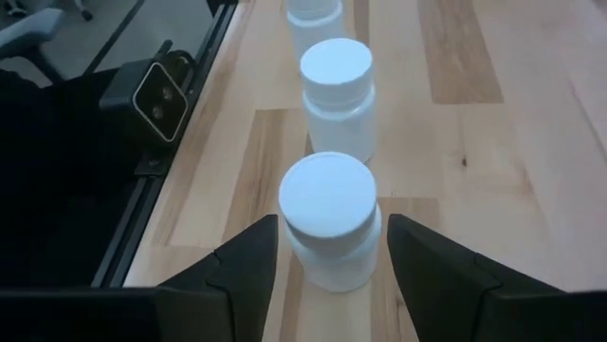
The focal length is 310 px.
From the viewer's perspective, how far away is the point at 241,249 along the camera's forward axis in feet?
0.250

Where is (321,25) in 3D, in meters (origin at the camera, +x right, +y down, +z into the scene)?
(0.012, -0.099, 0.206)

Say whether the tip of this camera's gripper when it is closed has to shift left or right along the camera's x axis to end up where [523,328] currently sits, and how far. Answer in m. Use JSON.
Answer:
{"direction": "right", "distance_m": 0.024}

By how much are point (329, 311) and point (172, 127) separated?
161 mm

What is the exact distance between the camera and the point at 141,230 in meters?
0.196

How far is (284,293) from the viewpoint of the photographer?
162 millimetres

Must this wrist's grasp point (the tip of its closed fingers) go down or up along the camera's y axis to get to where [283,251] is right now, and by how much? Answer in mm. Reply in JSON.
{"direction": "down", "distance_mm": 26}

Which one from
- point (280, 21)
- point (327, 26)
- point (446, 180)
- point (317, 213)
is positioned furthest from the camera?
point (280, 21)

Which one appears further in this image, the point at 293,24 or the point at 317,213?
the point at 293,24

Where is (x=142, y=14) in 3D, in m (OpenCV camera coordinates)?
(-1.141, -1.120, 2.164)

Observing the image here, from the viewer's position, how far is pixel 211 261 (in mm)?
70

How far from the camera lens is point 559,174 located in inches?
6.84

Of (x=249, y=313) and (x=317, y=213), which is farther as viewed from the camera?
(x=317, y=213)

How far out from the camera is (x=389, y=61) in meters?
0.248

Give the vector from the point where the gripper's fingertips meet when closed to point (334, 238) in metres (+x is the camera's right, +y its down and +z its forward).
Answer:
(-0.001, 0.003, -0.009)

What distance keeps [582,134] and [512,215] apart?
0.075m

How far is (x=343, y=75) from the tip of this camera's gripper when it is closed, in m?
0.072

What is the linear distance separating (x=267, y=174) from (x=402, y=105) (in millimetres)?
107

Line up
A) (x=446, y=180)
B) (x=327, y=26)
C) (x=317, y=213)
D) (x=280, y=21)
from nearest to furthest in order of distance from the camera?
1. (x=317, y=213)
2. (x=446, y=180)
3. (x=327, y=26)
4. (x=280, y=21)

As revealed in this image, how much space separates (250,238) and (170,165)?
0.533ft

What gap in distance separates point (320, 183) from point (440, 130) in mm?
129

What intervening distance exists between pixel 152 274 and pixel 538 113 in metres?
0.260

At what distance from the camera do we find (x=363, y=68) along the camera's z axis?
14.4 cm

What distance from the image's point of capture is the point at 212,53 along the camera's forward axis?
0.292 metres

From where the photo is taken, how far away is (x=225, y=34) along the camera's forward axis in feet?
1.008

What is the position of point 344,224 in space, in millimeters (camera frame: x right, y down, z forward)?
(13, 17, 101)
